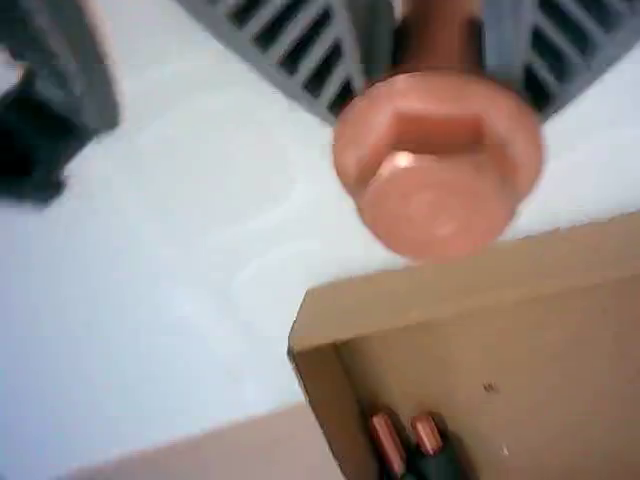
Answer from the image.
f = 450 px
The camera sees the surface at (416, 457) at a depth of 0.291 m.
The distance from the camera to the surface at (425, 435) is 0.289 m.
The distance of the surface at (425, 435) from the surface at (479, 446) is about 0.040 m.
